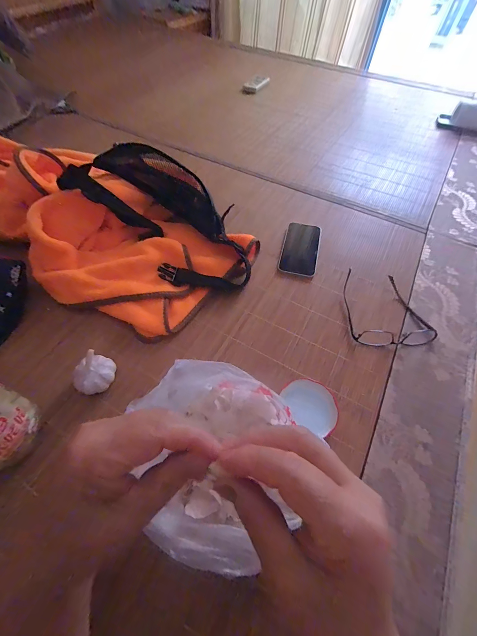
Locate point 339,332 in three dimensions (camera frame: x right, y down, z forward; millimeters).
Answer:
(169, 24, 456)

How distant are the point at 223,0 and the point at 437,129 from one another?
67.83 inches

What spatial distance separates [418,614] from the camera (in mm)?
281

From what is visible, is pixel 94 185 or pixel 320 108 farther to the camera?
pixel 320 108

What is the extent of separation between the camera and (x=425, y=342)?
1.461 ft

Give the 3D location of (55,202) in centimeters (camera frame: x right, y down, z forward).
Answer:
(-31.0, -19.7, 46.2)

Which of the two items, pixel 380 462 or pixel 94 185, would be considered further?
pixel 94 185

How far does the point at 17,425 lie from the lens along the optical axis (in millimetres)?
302

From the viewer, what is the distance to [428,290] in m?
0.513

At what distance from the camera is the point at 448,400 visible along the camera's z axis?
1.293 ft

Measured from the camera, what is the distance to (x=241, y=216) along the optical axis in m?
0.627

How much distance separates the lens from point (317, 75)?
1197mm

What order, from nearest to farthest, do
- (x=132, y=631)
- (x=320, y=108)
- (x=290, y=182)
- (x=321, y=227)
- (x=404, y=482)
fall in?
(x=132, y=631)
(x=404, y=482)
(x=321, y=227)
(x=290, y=182)
(x=320, y=108)

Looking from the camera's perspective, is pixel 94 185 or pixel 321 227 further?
pixel 321 227

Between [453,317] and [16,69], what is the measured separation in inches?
70.19

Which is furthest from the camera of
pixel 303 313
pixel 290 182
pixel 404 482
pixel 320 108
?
pixel 320 108

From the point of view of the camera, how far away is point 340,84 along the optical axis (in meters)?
1.133

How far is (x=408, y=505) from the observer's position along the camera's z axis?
0.328 meters

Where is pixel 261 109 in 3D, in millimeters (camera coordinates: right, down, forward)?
(79, -731, 956)

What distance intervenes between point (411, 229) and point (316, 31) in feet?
5.486

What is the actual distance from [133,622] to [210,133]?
3.412 feet

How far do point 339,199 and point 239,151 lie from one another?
338mm

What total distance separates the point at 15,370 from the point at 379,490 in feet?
1.747
